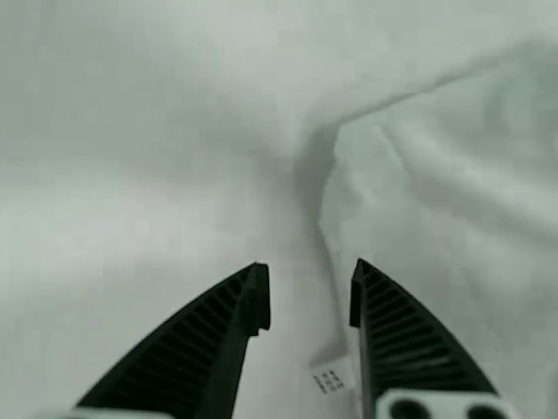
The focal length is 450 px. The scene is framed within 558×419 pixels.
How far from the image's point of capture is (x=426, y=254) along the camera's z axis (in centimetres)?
17.7

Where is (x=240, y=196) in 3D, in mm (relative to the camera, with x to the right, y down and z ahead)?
(-14, -5, 163)

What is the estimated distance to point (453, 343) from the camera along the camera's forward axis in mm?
91

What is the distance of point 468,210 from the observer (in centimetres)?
17.4

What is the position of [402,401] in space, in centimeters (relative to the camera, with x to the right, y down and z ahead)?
(2.1, 3.2, 7.5)

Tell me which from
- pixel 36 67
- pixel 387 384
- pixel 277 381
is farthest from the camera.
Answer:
pixel 277 381

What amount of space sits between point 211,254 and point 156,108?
0.055m

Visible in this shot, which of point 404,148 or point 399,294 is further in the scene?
point 404,148

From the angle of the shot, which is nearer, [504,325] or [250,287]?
[250,287]

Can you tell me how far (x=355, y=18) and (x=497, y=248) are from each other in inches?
4.15

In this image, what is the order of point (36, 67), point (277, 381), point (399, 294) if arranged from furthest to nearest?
point (277, 381)
point (36, 67)
point (399, 294)

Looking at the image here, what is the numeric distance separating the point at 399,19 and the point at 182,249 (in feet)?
0.369

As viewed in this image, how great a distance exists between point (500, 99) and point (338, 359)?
11.8cm

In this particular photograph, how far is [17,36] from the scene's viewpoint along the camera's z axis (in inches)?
5.71

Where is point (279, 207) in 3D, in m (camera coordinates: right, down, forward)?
(0.000, -0.001, 0.166)

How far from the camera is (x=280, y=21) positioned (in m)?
0.151

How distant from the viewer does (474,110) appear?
0.164 metres

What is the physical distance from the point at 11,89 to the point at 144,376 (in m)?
0.112

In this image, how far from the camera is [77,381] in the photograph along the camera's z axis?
0.569ft

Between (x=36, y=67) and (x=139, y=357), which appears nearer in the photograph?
(x=139, y=357)

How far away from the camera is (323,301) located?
0.577ft

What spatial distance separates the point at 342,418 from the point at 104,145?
0.471 ft

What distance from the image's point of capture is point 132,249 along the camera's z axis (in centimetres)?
16.4
